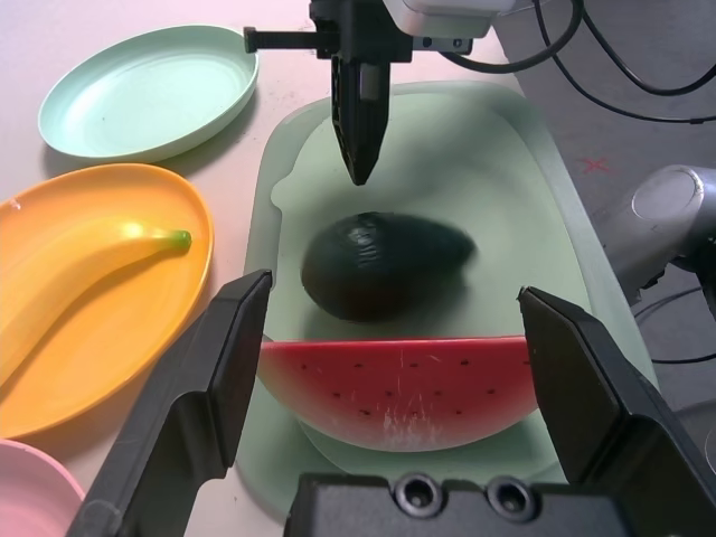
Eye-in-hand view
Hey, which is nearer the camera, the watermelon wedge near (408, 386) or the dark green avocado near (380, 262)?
the watermelon wedge

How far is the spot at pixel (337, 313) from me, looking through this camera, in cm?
24.2 cm

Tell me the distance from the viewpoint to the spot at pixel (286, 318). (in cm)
25.7 cm

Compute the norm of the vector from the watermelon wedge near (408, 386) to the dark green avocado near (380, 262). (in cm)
8.9 cm

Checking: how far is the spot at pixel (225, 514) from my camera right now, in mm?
204 mm

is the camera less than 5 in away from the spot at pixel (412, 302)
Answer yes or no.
no

